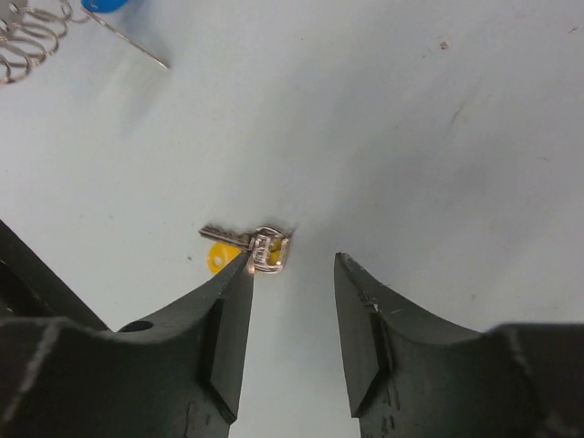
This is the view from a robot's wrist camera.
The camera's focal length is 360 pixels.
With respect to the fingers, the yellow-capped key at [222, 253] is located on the left.
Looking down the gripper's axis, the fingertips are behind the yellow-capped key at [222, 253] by 3.5 cm.
